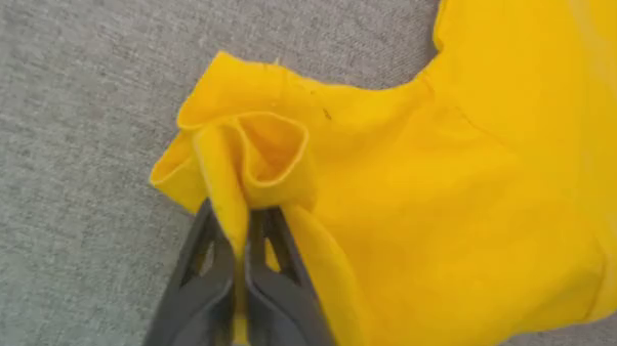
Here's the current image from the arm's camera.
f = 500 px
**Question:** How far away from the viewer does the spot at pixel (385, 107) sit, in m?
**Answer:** About 0.140 m from the camera.

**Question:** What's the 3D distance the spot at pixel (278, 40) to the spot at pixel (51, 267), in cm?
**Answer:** Best guess: 8.1 cm.

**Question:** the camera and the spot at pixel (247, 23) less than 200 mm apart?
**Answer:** Yep

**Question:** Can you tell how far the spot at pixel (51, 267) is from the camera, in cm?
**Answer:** Approximately 11.5 cm.

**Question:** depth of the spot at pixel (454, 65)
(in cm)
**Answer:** 15.8 cm from the camera.

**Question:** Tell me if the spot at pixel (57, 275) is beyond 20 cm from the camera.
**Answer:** Nope

